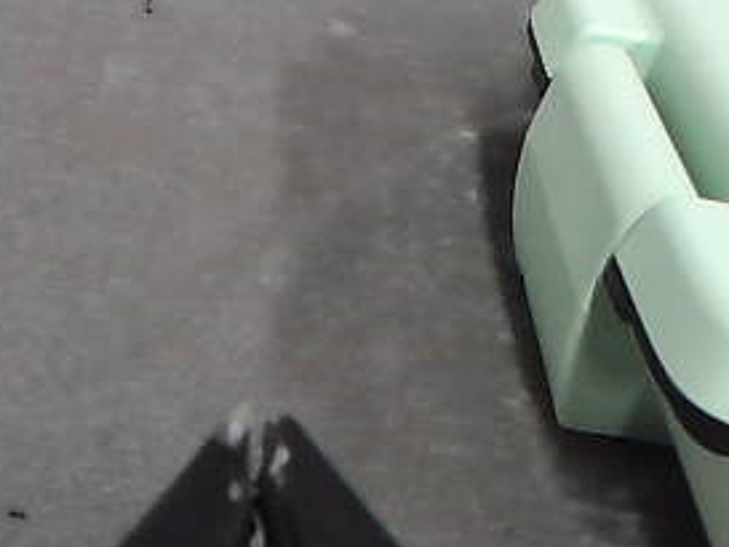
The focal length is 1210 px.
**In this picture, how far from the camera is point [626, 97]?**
Point [626, 97] has a depth from the camera of 12.3 inches.

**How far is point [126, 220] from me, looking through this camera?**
Point [126, 220] sits 13.4 inches from the camera.

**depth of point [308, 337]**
From where the picture was taken, point [308, 337] is about 12.6 inches away.

